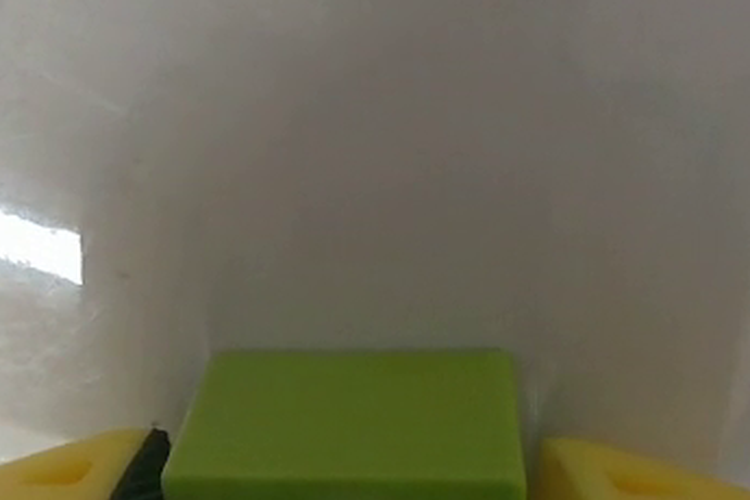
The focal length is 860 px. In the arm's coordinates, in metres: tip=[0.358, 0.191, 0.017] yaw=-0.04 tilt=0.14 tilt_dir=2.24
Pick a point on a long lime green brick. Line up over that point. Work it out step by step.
Long lime green brick: pixel (346, 490)
Where the gripper would land: (351, 470)
Error right in the image ≈ 0.001 m
Error up in the image ≈ 0.012 m (as if seen from straight overhead; perspective puts the point's pixel below the landing spot)
Image right, in the arm's axes = (cos(yaw), sin(yaw)) = (cos(-0.04), sin(-0.04)) = (0.999, -0.040)
Image up, in the arm's axes = (-sin(yaw), cos(yaw)) = (0.040, 0.999)
Move = error right × image right + error up × image up = 0.001 × (0.999, -0.040) + 0.012 × (0.040, 0.999) = (0.001, 0.012) m
Target = tip + move = (0.358, 0.191) + (0.001, 0.012) = (0.359, 0.203) m
Distance to move = √(0.001² + 0.012²) = 0.012 m
Lined up before moving (within 0.02 m)? 0.012 < 0.02, so yes
